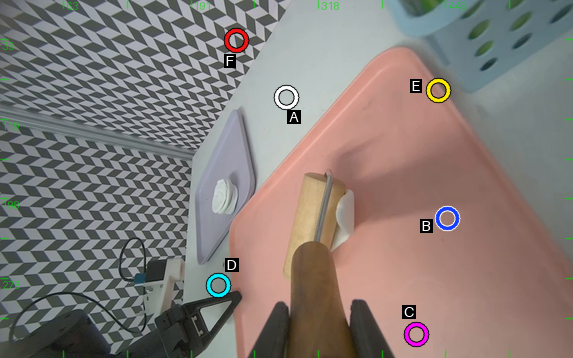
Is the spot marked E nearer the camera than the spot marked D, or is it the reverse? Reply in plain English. Measured from the camera, the closer of the spot marked E and the spot marked D is the spot marked E.
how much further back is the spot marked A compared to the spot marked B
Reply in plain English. Depth-wise, the spot marked A exceeds the spot marked B by 0.198m.
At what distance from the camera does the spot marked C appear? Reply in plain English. The spot marked C has a depth from the camera of 0.137m.
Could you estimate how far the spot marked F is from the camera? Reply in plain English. The distance between the lens and the spot marked F is 0.464m.
